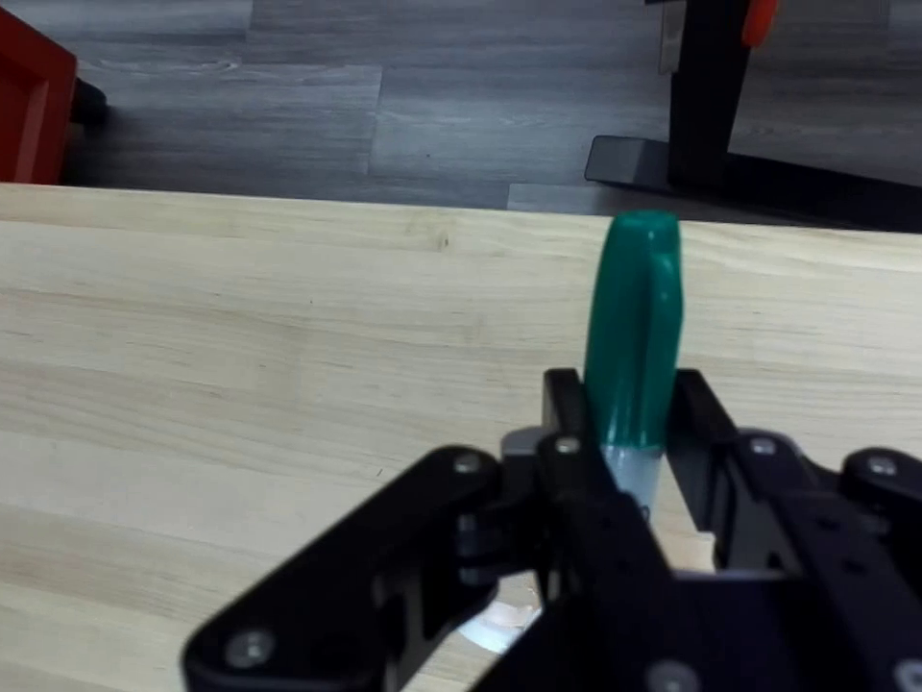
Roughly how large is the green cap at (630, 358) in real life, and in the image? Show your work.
Physical size ≈ 5.2 cm
Edge pixels: (621, 446), (648, 210)
Apparent size = √((648 - 621)² + (446 - 210)²) = 238 px
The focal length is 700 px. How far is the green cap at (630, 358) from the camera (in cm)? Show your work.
Distance = focal length · physical size / apparent size = 700 · 5.2 / 238 = 15.3 cm
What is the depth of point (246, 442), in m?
0.382
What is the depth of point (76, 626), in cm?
39.1
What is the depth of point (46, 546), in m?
0.401
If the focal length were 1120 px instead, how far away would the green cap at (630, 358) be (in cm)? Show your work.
Distance = focal length · physical size / apparent size = 1120 · 5.2 / 238 = 24.5 cm
